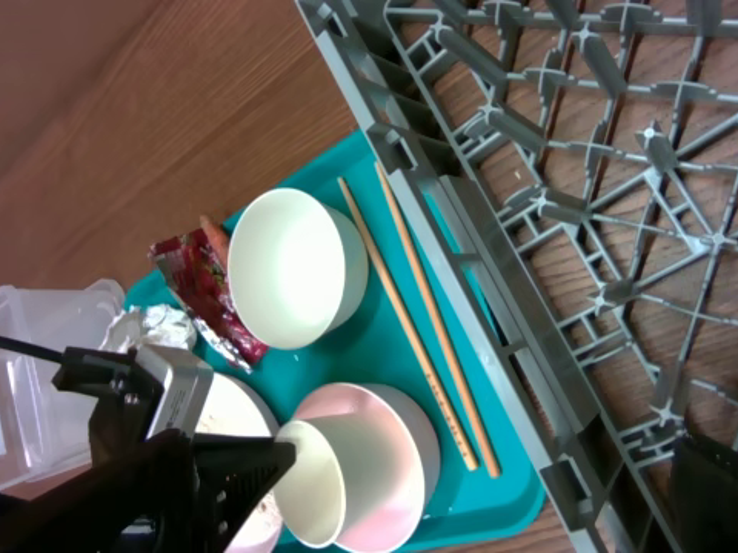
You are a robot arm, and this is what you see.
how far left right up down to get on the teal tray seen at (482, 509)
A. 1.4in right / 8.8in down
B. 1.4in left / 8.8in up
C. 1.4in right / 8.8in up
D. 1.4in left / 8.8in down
A
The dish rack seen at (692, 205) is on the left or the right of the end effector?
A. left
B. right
B
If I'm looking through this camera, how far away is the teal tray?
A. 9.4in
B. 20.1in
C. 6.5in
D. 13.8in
D
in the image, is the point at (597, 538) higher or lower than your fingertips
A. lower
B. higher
A
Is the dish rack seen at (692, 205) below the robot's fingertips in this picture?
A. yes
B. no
B
